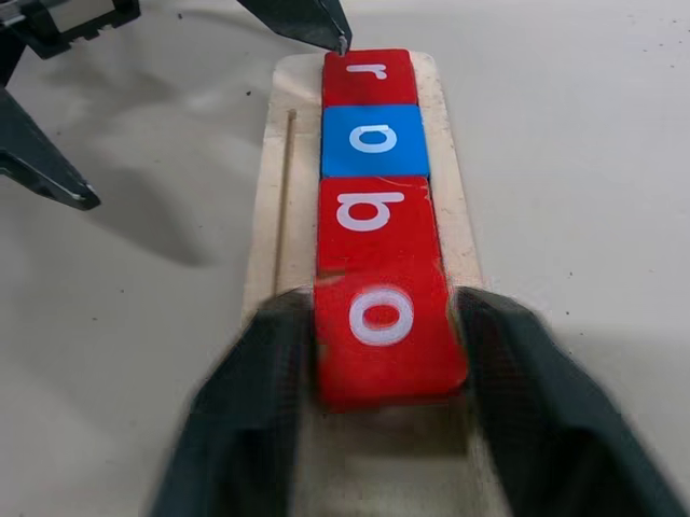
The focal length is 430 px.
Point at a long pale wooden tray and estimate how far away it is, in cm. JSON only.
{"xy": [401, 462], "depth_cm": 8.7}
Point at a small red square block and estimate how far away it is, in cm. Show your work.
Position in the image: (362, 78)
Endpoints: (323, 79), (414, 76)
Apparent size = sqrt((414 - 323)^2 + (79 - 76)^2) = 91 px
Physical size ≈ 3.1 cm
Depth = focal length * physical size / apparent size = 430 * 3.1 / 91 = 14.6 cm
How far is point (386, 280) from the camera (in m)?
0.095
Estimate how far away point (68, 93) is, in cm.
16.3
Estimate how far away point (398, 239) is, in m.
0.104
